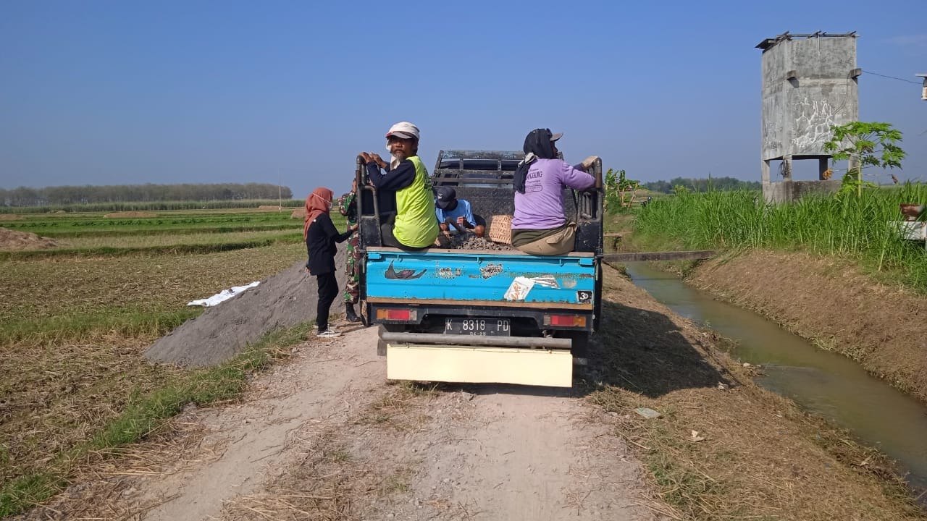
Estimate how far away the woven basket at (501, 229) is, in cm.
688.7
